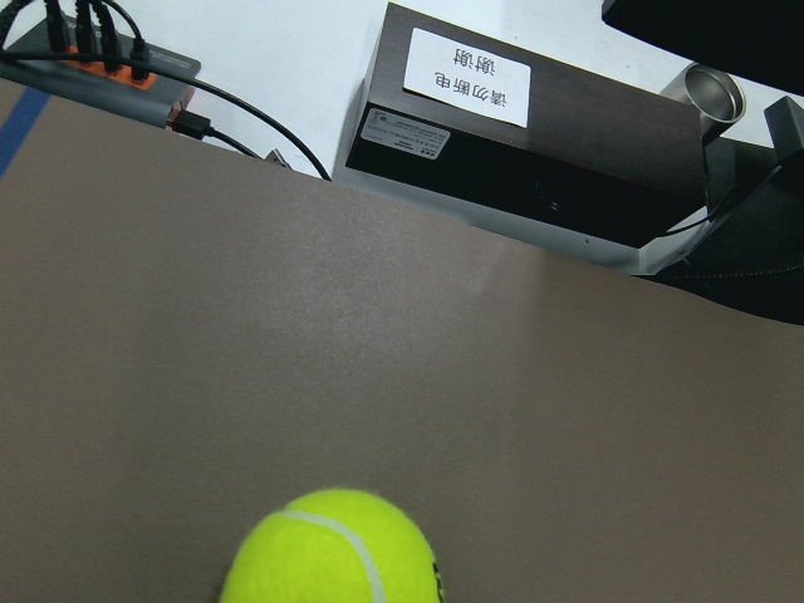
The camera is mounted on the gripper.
> Roughly how long would you say the label at column 475, row 81 is?
At full length, the label at column 475, row 81 measures close to 81mm.
> What distance is the label at column 475, row 81 from the camera at?
The distance between the lens and the label at column 475, row 81 is 362mm.
